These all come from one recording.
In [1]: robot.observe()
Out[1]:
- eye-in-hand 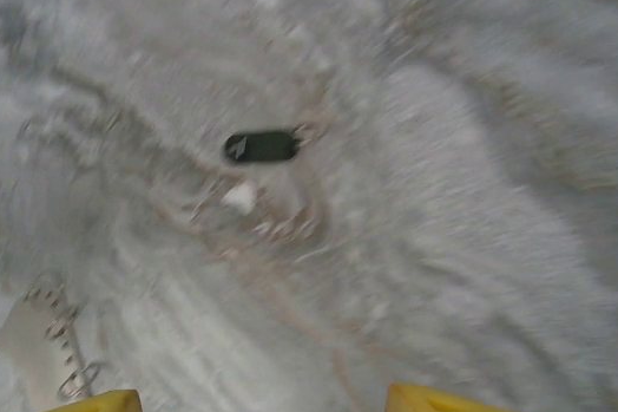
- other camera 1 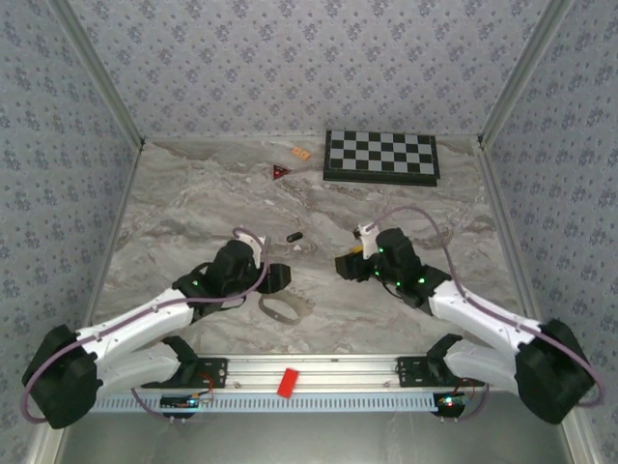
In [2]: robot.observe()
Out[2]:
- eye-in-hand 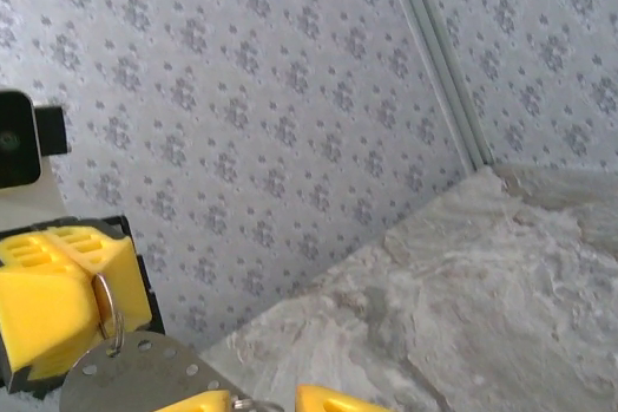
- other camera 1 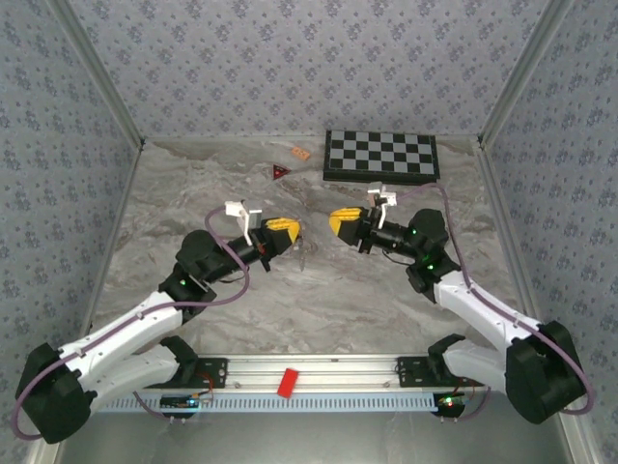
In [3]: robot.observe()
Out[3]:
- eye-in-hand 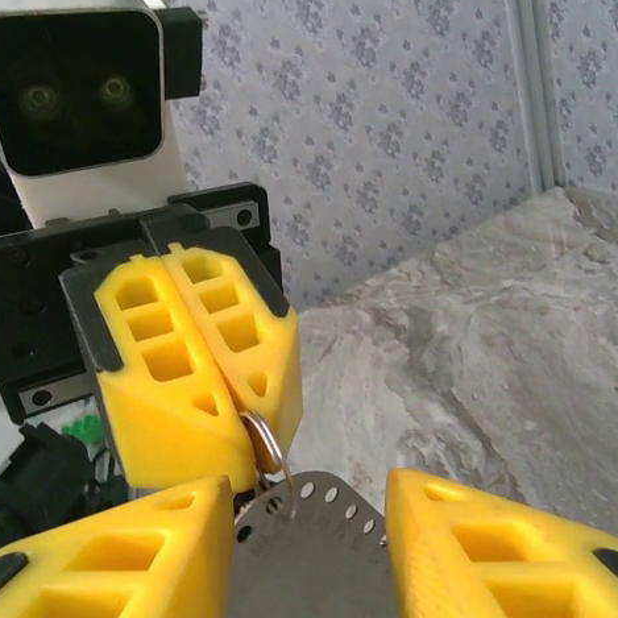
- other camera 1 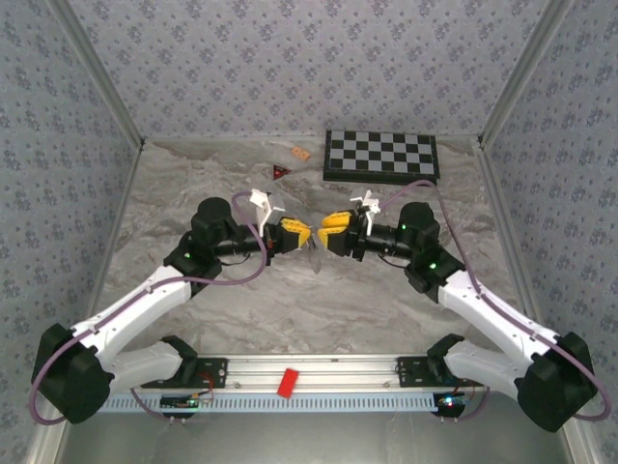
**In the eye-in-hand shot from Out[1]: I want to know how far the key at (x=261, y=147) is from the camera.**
I'd say 280 millimeters.

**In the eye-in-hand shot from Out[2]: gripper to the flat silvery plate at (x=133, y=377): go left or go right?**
From what I can see, left.

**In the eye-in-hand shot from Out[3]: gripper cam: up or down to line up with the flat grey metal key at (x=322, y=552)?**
That's a move down.

